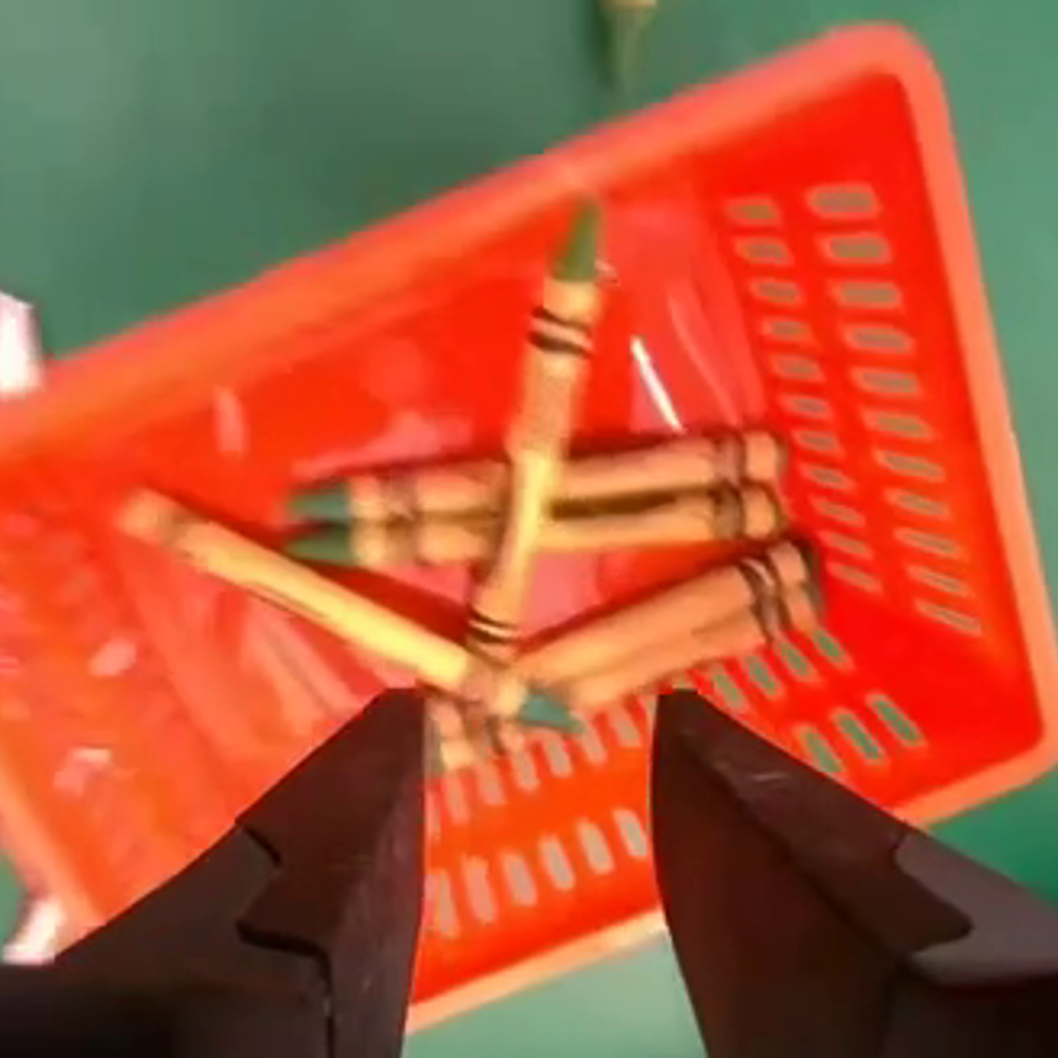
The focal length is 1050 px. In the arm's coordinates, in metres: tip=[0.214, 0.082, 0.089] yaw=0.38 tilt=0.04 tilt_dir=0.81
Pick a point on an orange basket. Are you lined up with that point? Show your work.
Orange basket: at (98, 673)
Going straight down, the gripper lands at: (506, 532)
Error right in the image ≈ -0.069 m
Error up in the image ≈ -0.022 m
Image right, in the arm's axes = (cos(yaw), sin(yaw)) = (cos(0.38), sin(0.38)) = (0.929, 0.371)
Image up, in the arm's axes = (-sin(yaw), cos(yaw)) = (-0.371, 0.929)
Move = error right × image right + error up × image up = -0.069 × (0.929, 0.371) + (-0.022) × (-0.371, 0.929) = (-0.056, -0.046) m
Goal = tip + move = (0.214, 0.082) + (-0.056, -0.046) = (0.158, 0.036) m
Distance to move = √((-0.056)² + (-0.046)²) = 0.072 m
Lined up (within 0.02 m)? 0.072 ≥ 0.02, so no
